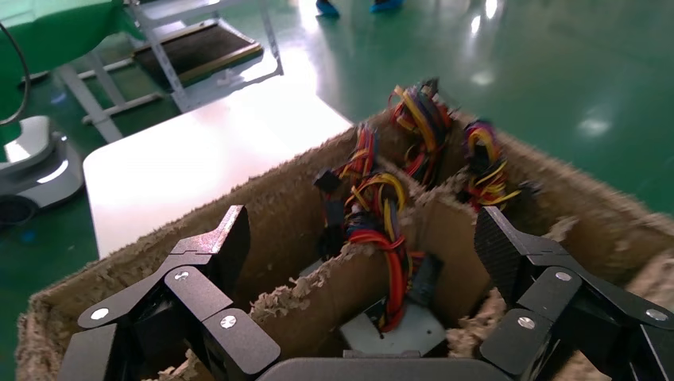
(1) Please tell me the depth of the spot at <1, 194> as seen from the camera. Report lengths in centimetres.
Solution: About 137.2 cm from the camera.
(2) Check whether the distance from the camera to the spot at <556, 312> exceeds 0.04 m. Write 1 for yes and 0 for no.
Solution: 1
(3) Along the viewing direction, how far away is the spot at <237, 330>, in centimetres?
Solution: 7.7 cm.
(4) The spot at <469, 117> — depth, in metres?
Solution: Roughly 0.302 m from the viewpoint.
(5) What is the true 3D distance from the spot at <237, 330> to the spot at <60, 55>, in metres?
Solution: About 1.420 m, straight-line.
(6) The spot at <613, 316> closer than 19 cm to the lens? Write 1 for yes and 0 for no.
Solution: 1
